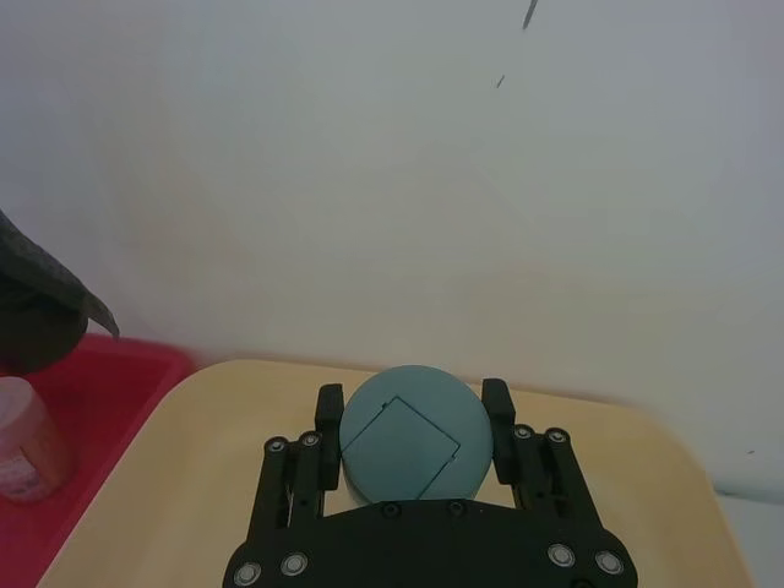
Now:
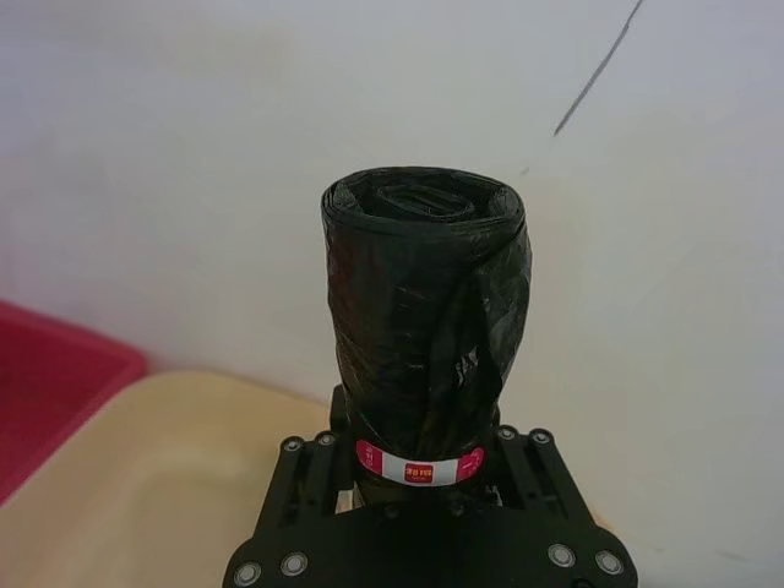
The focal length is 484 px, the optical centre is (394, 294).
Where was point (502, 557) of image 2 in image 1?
on the gripper
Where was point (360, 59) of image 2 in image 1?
[285, 21]
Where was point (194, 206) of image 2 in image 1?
[183, 215]
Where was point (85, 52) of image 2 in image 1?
[32, 92]
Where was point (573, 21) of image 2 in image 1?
out of view
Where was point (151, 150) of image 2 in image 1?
[125, 171]
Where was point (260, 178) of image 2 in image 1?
[232, 173]
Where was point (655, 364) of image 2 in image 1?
[703, 274]
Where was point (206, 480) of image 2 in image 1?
hidden
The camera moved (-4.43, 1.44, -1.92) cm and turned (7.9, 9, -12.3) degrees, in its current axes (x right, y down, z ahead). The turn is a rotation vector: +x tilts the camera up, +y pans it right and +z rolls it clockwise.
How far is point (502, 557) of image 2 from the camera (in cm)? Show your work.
In image 1: it moves with the camera, so can't triangulate
Estimated depth ≈ 9.7 cm
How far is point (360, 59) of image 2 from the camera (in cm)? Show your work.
In image 1: (285, 21)
Lens distortion: small
Without the rotation = (285, 21) rotated by (-7.9, -9, 12.3) degrees = (266, 71)
Disparity in x = 266 - 360 = -94 px
Pixels from centre = 266 - 394 = -128 px
Depth = (focal length * move right - pixels from centre * move ahead) / disparity = (484 * (-4.43) - (-128) * (-1.92)) / (-94) = (-2144.12 - 245.76) / (-94) = -2389.88 / (-94) = 25.4 cm
